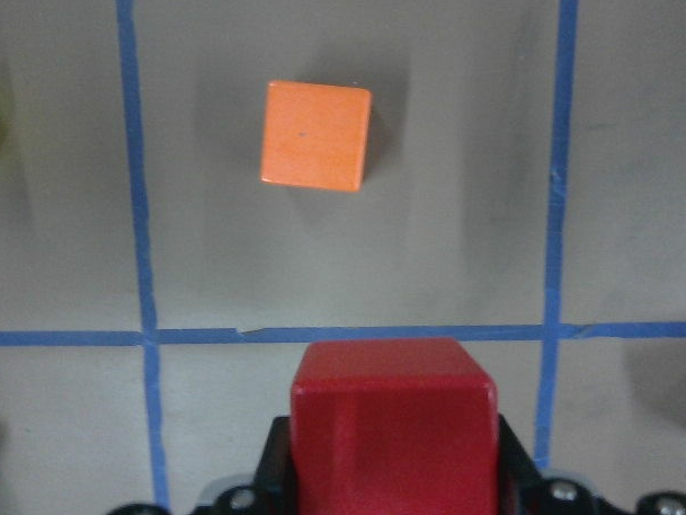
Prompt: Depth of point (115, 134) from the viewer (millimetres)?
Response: 304 millimetres or so.

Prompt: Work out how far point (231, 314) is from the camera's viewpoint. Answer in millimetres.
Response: It's roughly 321 millimetres from the lens.

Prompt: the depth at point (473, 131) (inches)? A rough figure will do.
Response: 12 inches from the camera.

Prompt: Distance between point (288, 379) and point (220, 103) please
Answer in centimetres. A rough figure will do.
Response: 17 centimetres

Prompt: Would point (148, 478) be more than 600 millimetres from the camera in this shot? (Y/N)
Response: N.

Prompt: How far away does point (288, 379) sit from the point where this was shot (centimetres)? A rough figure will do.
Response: The depth is 33 centimetres.

